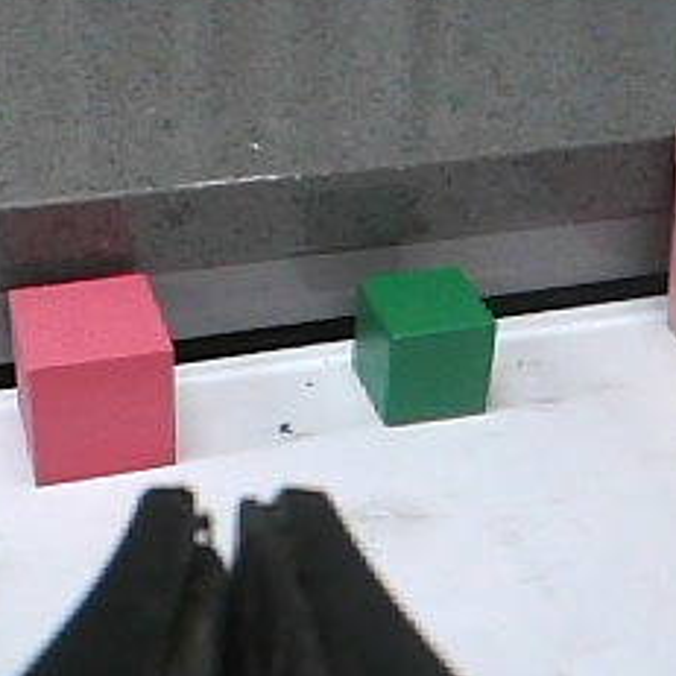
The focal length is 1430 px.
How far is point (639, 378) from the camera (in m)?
0.658
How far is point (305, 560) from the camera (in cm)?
10.6
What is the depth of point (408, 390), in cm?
62.1
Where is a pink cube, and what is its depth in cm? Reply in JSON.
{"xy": [95, 376], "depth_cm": 57.1}
